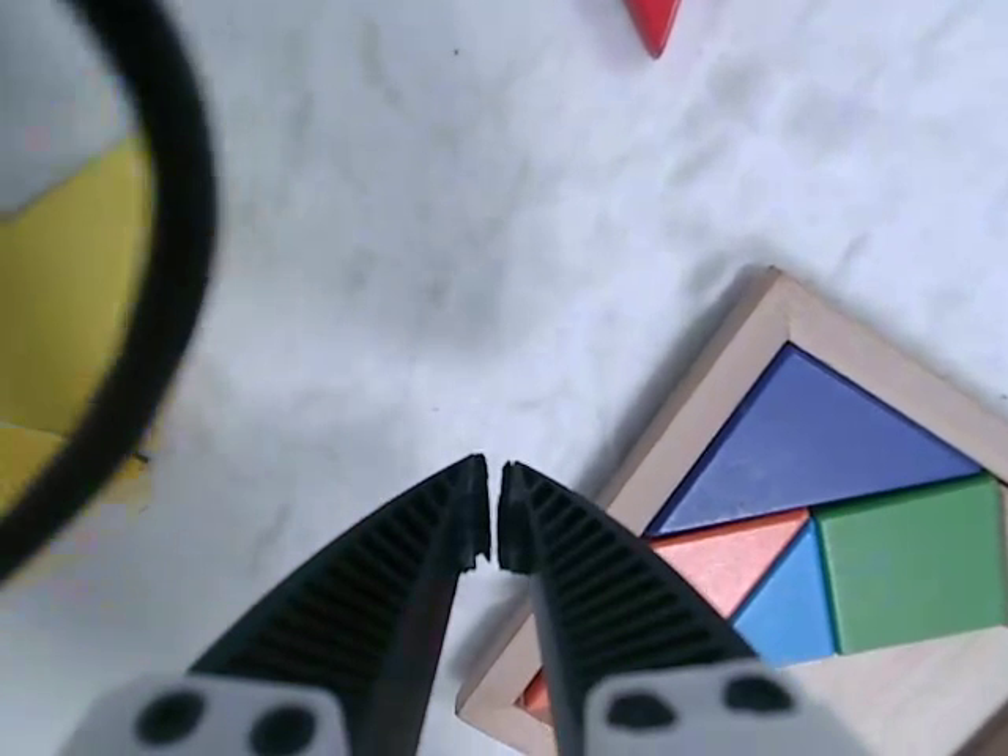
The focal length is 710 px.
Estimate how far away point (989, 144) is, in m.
0.133
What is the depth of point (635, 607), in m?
0.091
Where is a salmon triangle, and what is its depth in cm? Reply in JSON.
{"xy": [734, 561], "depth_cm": 14.7}
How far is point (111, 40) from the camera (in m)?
0.134
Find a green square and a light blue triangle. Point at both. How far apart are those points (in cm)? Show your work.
Green square: at (914, 561), depth ~ 14.4 cm
Light blue triangle: at (786, 613), depth ~ 15.0 cm
Offset across the image ~ 2.6 cm
Depth offset = 15.0 - 14.4 = 0.6 cm
Straight-line distance = sqrt(offset across the image**2 + depth offset**2) = sqrt(2.6**2 + 0.6**2) = 2.7 cm
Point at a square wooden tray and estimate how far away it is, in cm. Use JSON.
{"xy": [692, 394], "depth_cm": 14.0}
